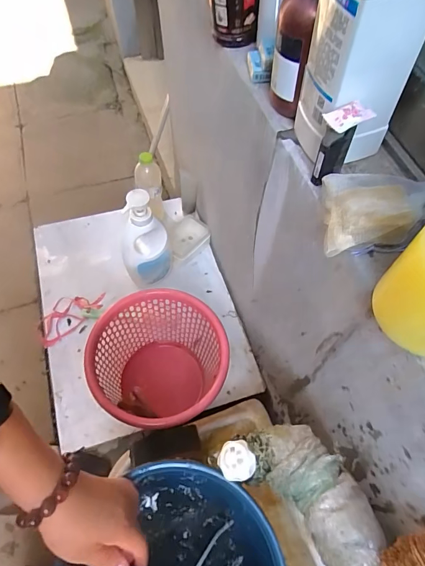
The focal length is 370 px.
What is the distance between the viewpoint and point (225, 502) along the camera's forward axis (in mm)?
575

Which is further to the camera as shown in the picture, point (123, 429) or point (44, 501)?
point (123, 429)

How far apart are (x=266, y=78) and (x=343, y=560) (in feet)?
1.883

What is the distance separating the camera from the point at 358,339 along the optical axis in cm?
40.0

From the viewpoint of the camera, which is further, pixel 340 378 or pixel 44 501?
pixel 340 378

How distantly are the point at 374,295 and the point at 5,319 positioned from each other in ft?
4.338

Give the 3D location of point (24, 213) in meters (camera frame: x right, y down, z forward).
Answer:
(-0.783, -0.292, 1.533)

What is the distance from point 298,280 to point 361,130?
200 mm

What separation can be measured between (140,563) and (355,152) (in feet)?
1.690

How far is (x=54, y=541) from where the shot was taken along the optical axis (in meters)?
0.352

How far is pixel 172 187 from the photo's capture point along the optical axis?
1.542 m

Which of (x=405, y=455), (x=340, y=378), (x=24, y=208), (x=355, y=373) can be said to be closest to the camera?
(x=405, y=455)

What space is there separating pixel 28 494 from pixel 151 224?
1.840ft

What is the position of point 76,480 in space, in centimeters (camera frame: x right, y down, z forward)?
(-13.7, 19.9, 37.9)

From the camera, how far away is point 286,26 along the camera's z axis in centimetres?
37.8

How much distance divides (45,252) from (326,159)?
81.8cm

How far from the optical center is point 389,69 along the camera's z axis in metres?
0.346

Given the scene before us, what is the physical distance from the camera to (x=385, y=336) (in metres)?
0.350

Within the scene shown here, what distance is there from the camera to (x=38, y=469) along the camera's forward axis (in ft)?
1.154

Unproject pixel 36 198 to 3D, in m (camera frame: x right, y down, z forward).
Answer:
(-0.776, -0.372, 1.620)

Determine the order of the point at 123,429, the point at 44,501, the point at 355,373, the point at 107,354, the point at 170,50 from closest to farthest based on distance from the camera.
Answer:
the point at 44,501 < the point at 355,373 < the point at 107,354 < the point at 123,429 < the point at 170,50

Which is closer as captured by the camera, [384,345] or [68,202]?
[384,345]

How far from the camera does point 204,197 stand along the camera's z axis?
0.956 meters
